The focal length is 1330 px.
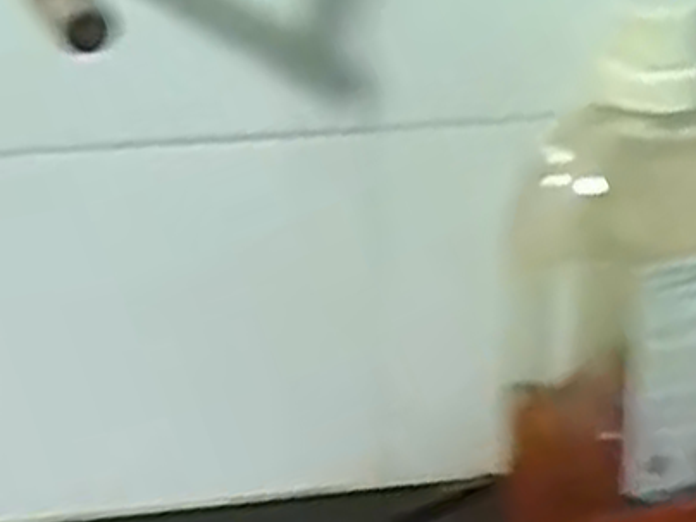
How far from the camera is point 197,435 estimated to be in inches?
31.10

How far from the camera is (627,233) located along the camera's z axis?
0.54 metres

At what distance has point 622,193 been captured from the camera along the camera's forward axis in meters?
0.52

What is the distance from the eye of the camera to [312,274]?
677 mm

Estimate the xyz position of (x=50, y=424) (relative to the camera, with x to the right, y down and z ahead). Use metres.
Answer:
(-0.170, 0.094, 0.774)

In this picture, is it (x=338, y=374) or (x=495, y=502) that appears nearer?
(x=495, y=502)

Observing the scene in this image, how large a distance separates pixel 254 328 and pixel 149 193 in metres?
0.14

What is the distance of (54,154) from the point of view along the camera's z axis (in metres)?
0.56

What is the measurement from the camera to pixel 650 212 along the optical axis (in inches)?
20.70

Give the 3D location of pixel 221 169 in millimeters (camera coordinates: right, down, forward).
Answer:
(-55, -39, 579)

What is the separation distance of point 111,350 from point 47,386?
5.3 centimetres

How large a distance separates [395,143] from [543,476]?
0.16m

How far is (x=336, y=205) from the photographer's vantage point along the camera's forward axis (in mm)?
621

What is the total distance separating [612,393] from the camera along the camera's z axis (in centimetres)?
54.9

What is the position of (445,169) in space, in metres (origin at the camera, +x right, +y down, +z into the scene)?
(0.044, -0.042, 0.604)

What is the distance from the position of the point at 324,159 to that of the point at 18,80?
140 millimetres

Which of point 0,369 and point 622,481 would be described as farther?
point 0,369

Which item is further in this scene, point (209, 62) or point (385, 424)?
point (385, 424)

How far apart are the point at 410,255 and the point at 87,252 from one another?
0.16 meters

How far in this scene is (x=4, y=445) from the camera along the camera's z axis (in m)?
0.79

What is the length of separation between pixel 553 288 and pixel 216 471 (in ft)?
1.10

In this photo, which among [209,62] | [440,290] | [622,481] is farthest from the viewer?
[440,290]

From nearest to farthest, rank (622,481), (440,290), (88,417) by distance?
(622,481) < (440,290) < (88,417)
